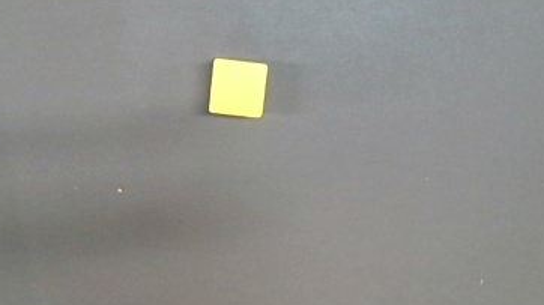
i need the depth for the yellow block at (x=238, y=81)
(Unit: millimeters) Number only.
527
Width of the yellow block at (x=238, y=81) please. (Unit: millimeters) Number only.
49
